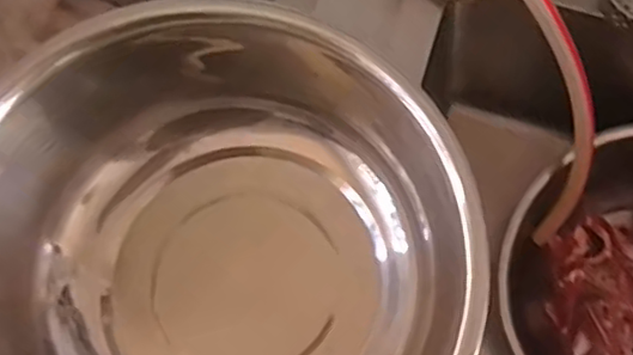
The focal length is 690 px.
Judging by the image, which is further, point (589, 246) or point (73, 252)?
point (589, 246)

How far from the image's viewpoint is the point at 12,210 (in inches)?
20.70

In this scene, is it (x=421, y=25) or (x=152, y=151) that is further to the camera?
(x=421, y=25)

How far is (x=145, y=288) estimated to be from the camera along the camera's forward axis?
56.8cm

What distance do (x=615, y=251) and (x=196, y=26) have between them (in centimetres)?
48.3

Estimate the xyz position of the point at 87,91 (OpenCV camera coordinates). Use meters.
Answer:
(-0.151, -0.057, 0.518)

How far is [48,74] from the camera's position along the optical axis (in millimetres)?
508

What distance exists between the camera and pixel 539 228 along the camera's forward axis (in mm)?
750

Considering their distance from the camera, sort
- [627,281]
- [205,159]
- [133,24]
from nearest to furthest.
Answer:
[133,24] → [205,159] → [627,281]

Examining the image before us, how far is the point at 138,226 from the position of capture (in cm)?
56.7

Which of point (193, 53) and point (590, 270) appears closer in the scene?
point (193, 53)

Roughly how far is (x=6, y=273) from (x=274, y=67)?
0.229 m

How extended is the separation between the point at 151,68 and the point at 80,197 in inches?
4.23

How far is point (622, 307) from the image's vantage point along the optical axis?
2.261ft

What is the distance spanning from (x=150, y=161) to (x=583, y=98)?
1.280 ft

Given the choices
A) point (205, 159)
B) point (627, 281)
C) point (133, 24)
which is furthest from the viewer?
point (627, 281)

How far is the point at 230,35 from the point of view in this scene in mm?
512

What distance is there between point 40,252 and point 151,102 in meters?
0.131

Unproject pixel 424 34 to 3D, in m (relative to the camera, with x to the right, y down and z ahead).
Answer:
(0.095, -0.124, 0.601)

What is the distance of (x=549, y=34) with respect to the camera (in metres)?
0.602

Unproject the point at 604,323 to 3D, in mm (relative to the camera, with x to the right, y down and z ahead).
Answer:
(314, 159, 702)

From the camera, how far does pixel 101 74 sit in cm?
51.5

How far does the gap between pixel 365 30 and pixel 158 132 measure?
18.9cm
